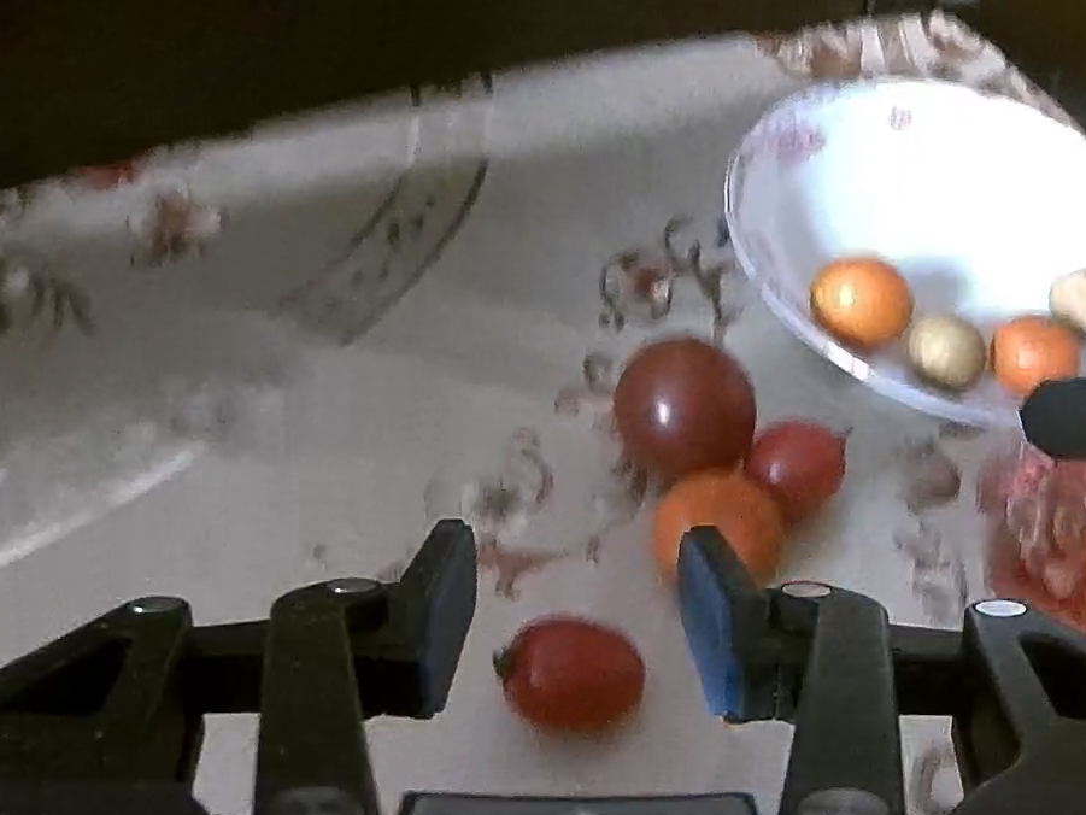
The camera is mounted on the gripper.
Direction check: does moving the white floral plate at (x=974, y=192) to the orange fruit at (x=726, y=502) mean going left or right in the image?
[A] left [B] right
A
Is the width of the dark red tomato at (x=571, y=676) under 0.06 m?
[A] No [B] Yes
B
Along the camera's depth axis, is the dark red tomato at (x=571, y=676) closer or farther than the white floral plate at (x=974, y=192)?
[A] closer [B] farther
A
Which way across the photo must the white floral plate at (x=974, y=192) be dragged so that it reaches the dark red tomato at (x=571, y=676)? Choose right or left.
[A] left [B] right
A
